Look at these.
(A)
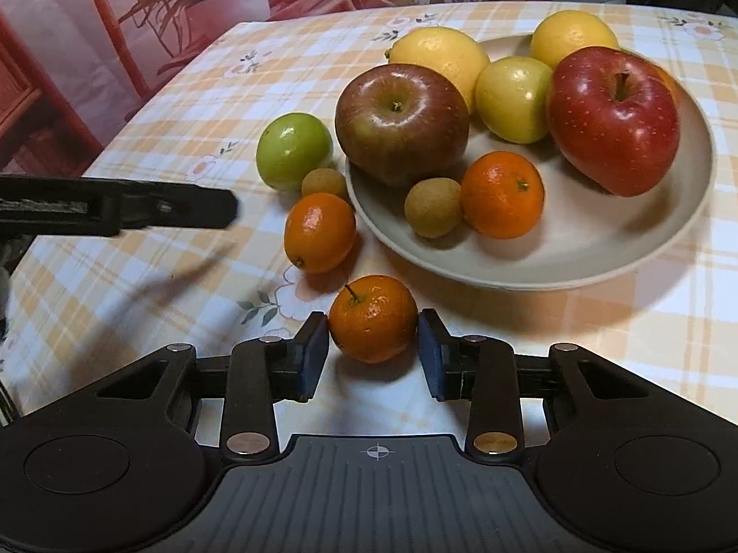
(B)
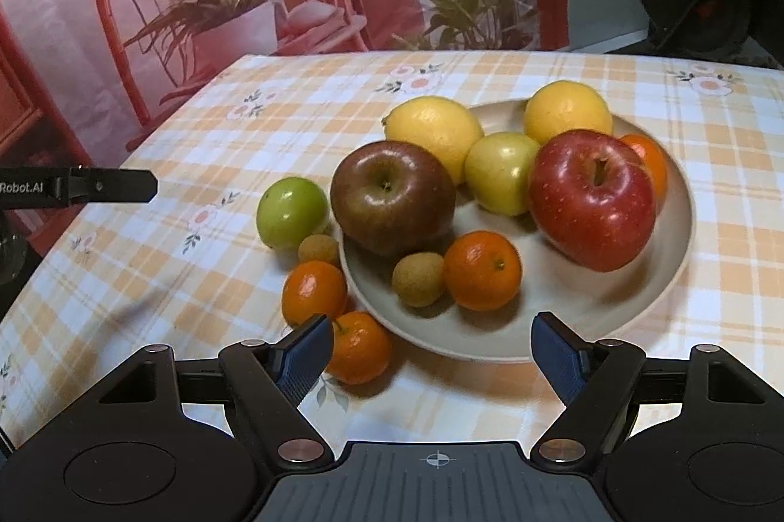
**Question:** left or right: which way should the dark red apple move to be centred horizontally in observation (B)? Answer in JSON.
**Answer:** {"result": "left"}

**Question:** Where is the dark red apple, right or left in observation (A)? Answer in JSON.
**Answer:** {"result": "right"}

